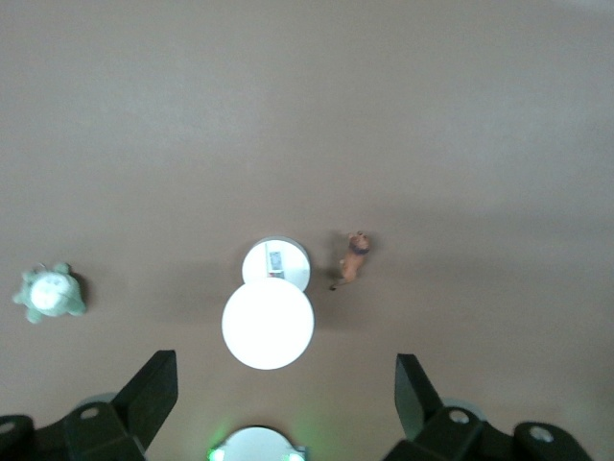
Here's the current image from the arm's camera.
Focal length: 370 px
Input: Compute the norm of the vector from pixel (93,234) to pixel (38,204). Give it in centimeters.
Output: 10.7 centimeters
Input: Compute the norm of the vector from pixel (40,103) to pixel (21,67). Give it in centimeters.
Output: 5.9 centimeters
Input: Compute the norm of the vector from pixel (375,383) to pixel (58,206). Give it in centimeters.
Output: 68.2 centimeters
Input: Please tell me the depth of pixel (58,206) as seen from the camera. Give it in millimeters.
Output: 659 millimeters
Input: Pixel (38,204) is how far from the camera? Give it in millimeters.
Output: 657 millimeters
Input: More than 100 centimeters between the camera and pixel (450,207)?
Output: nope
